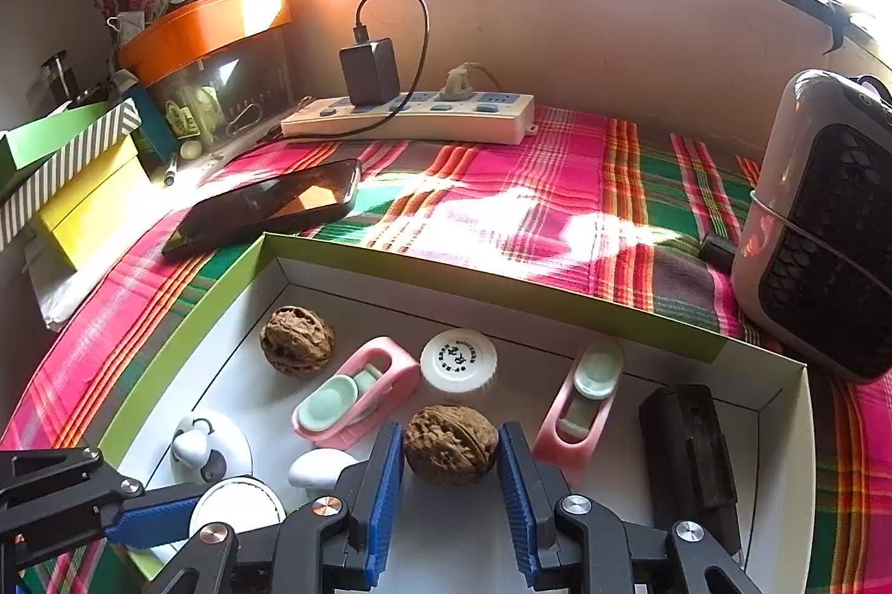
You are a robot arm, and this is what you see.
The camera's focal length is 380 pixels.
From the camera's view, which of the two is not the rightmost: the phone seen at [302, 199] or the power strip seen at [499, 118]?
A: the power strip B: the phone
B
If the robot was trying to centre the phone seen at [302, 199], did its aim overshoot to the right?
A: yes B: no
A
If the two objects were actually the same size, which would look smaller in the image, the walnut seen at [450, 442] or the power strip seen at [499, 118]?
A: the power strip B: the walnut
A
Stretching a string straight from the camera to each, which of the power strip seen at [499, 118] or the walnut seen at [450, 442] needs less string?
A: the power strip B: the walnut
B
